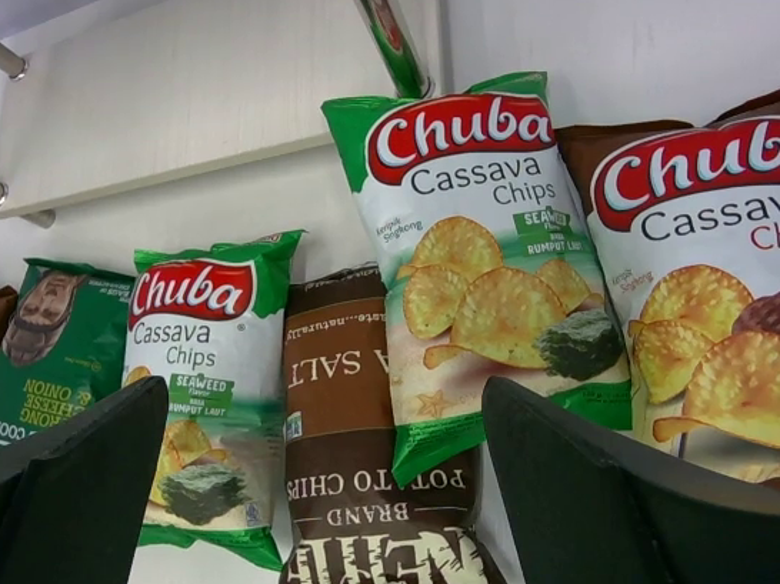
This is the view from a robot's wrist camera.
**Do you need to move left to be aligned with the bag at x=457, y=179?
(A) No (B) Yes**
(A) No

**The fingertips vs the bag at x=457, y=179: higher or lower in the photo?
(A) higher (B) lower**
(B) lower

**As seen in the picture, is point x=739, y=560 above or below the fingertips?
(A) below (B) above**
(A) below

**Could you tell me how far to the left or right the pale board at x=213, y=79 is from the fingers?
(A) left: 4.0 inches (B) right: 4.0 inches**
(A) left: 4.0 inches

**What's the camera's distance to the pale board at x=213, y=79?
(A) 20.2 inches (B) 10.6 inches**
(A) 20.2 inches

